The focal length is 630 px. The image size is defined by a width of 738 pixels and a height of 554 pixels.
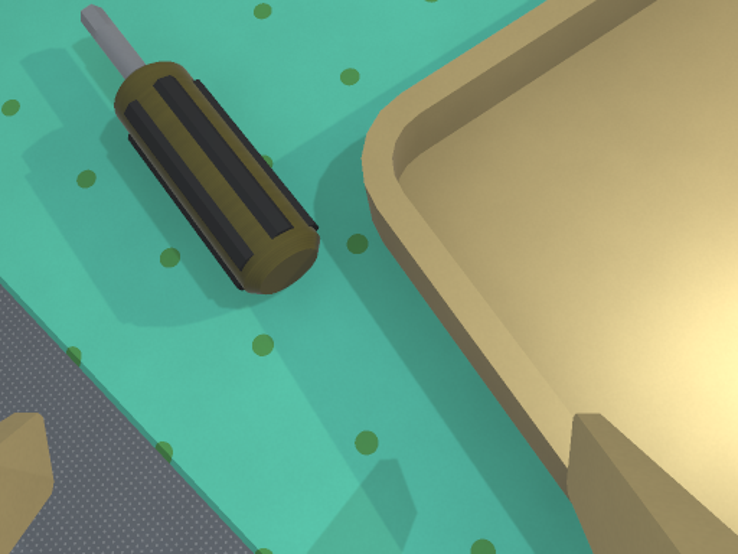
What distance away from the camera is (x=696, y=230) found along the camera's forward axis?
0.17 m

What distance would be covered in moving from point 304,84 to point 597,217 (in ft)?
0.31

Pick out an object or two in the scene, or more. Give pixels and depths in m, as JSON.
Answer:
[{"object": "screwdriver", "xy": [209, 168], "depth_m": 0.159}]

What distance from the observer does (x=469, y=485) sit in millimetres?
157

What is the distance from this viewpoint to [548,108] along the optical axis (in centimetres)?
18.0

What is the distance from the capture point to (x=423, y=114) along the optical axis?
0.16 meters

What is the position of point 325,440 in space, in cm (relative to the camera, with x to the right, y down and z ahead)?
(-1.1, 4.3, 16.3)

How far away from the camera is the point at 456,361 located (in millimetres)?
166

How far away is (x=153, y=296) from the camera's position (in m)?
0.18

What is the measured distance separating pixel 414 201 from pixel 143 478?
985 millimetres

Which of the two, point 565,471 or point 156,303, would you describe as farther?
point 156,303

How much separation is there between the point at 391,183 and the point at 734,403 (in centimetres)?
10.0

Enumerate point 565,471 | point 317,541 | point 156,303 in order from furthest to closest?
point 156,303, point 317,541, point 565,471

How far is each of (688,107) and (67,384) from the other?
1105 mm

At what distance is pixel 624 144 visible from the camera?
17.5cm

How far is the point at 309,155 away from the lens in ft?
0.61

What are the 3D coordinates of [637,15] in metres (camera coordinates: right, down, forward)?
(0.080, -0.078, 0.186)

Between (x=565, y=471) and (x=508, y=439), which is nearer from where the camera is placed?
(x=565, y=471)
